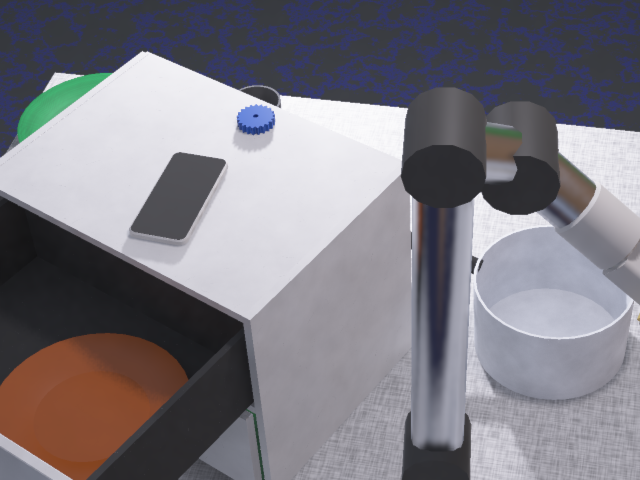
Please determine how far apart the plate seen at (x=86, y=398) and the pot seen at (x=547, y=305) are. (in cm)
64 centimeters

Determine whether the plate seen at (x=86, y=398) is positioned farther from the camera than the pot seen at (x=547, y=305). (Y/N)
N

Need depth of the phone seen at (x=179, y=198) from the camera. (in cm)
160 centimeters

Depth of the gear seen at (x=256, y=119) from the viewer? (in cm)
169 centimeters

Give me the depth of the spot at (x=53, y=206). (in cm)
161 centimeters

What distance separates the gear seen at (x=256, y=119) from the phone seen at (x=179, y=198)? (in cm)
16 centimeters

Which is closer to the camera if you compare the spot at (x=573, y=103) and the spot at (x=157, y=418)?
the spot at (x=157, y=418)

